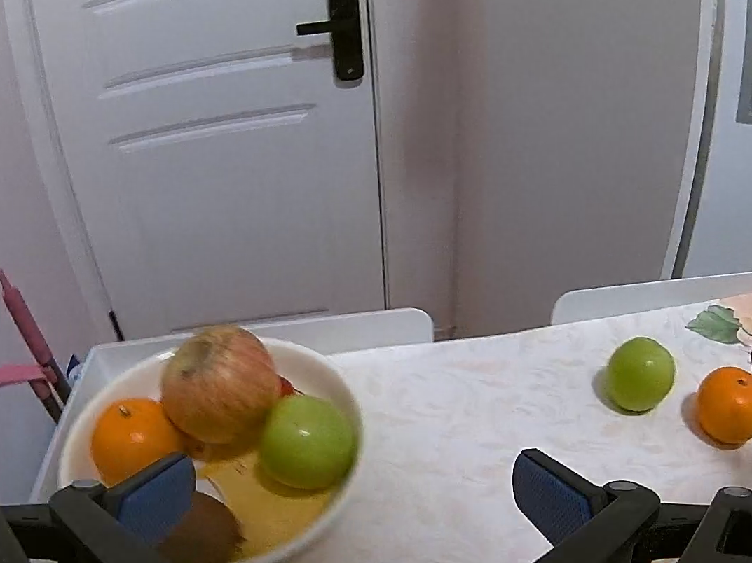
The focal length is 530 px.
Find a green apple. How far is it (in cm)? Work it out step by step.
Pixel: (308, 442)
Edges: (263, 430), (353, 456)
Size in the image = sqrt((353 - 263)**2 + (456 - 430)**2) = 94 px
True size ~ 5.2 cm
Depth = focal length * true size / size in the image = 530 * 5.2 / 94 = 29.3 cm
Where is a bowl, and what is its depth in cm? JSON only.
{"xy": [308, 370], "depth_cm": 36.6}
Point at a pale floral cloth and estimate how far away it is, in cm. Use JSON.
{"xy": [432, 524], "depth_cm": 28.6}
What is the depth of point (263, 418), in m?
0.298
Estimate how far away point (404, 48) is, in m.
1.028
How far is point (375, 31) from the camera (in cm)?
100.1
